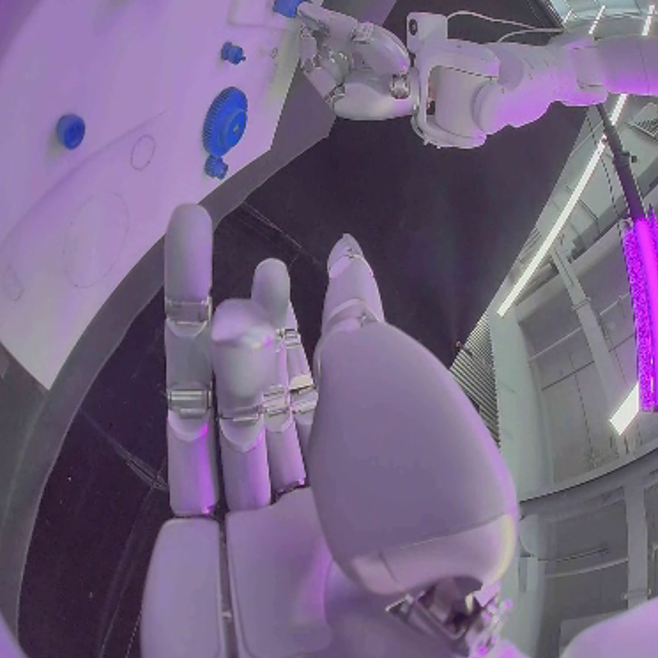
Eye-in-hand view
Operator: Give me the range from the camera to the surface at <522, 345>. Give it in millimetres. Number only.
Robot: 2140
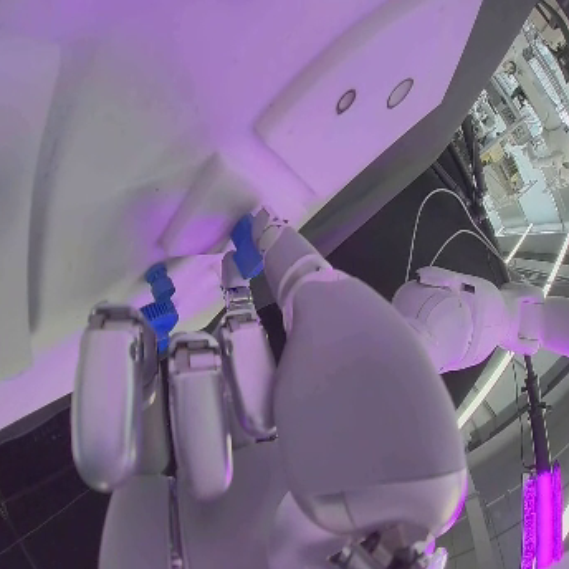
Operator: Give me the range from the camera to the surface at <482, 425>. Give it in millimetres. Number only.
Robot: 2054
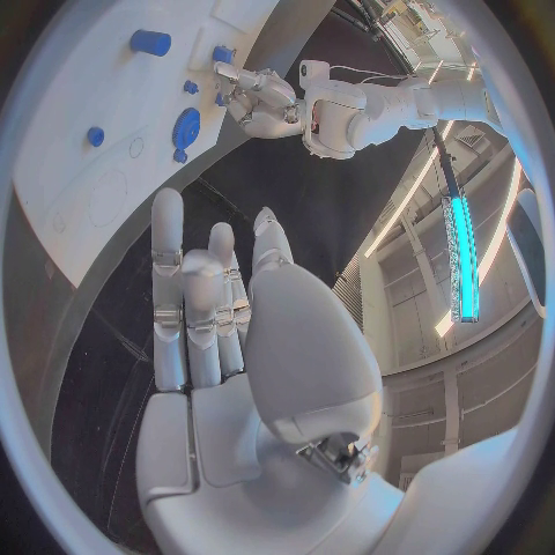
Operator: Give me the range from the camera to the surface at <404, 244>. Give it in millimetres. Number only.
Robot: 2338
